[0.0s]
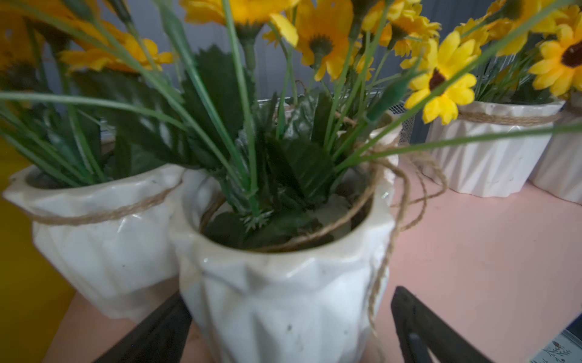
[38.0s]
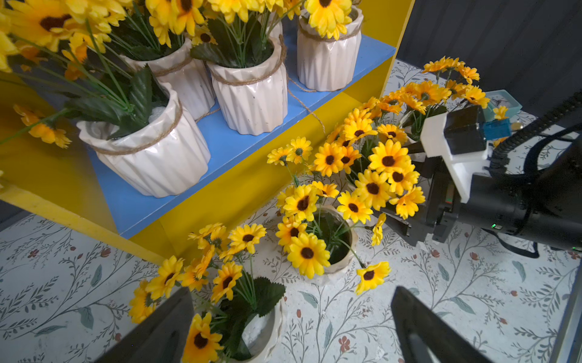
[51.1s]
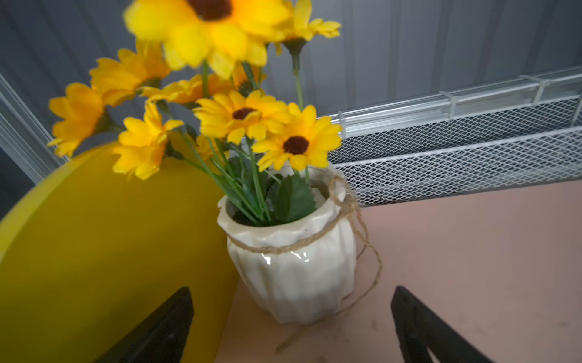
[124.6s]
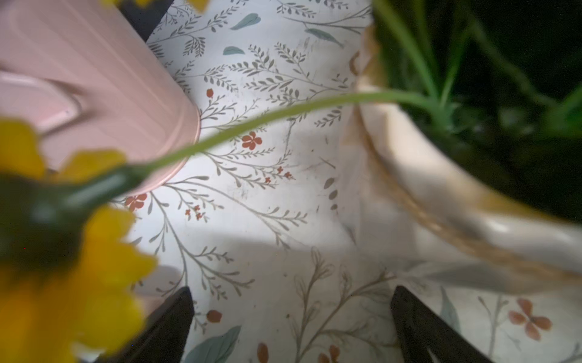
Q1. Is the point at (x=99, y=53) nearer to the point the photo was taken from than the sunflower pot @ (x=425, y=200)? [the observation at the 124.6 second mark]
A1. No.

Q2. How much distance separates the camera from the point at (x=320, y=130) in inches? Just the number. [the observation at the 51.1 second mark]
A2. 3.7

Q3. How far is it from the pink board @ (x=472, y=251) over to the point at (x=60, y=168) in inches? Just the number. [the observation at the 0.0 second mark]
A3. 9.6

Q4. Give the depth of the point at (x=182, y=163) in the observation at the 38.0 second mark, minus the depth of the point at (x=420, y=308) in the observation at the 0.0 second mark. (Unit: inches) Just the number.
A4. 4.9

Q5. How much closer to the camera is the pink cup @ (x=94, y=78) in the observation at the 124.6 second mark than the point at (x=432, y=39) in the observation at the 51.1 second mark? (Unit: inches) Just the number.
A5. 6.3

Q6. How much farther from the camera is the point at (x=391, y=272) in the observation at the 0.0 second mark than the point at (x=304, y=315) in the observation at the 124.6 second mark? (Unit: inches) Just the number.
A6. 1.3

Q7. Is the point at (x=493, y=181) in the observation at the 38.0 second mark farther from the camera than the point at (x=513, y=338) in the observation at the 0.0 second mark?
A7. Yes.

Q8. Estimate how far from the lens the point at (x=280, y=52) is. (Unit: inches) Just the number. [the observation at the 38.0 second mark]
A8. 8.8

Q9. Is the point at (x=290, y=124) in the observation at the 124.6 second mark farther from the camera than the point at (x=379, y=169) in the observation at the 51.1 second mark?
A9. No.

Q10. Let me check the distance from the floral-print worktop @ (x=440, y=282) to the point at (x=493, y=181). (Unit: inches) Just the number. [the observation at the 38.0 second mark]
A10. 6.4

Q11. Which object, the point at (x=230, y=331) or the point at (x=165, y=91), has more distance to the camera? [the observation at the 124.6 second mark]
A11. point at (x=165, y=91)

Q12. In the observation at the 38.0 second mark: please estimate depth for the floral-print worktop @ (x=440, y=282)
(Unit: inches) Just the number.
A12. 11.6

